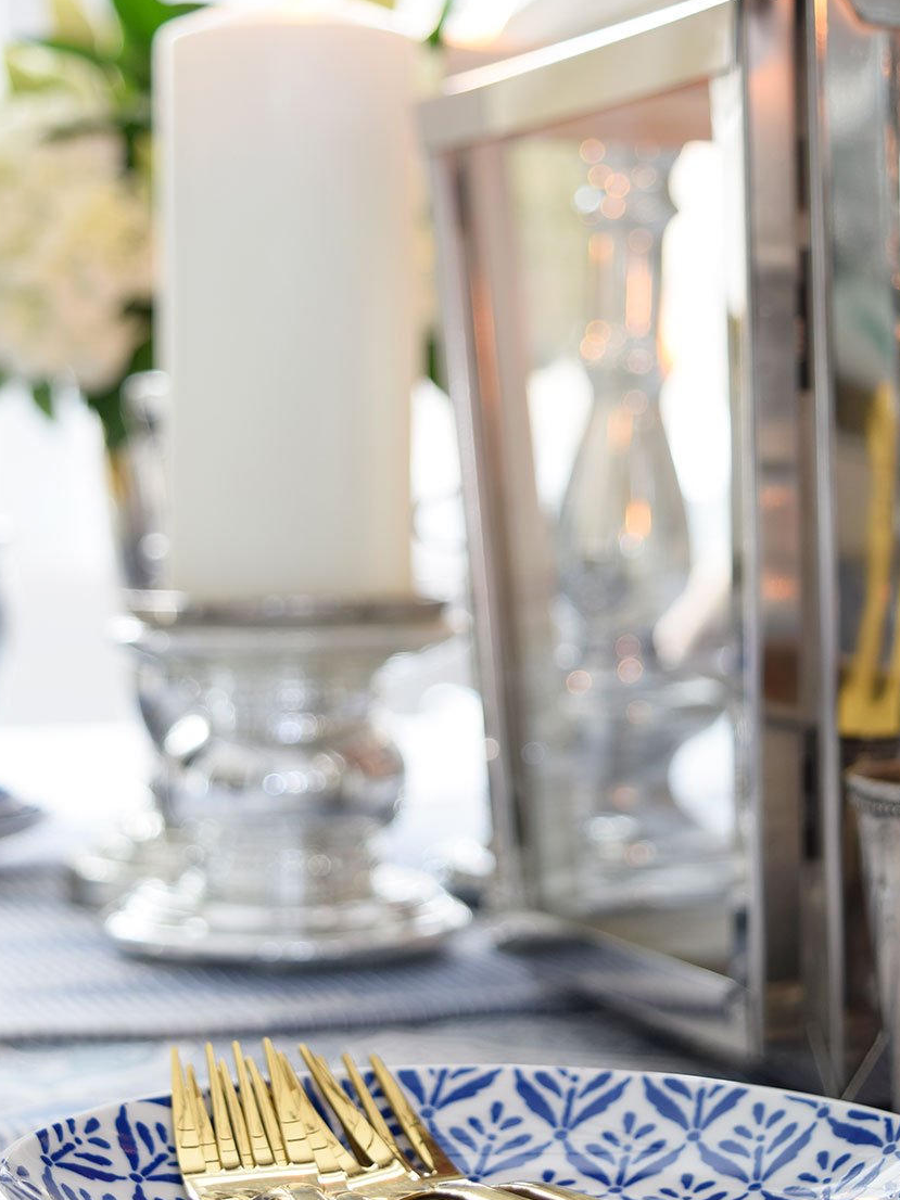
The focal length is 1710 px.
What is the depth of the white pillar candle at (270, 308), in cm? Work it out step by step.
Endpoints: (285, 14), (285, 598)
Actual size: about 18.7 cm
Size in the image = 598 - 14 = 584 px
Depth = focal length * actual size / size in the image = 1710 * 18.7 / 584 = 54.8 cm
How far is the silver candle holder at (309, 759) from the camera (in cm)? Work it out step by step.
Endpoints: (288, 607), (286, 964)
Actual size: about 11.0 cm
Size in the image = sqrt((288 - 286)^2 + (964 - 607)^2) = 357 px
Depth = focal length * actual size / size in the image = 1710 * 11.0 / 357 = 52.7 cm
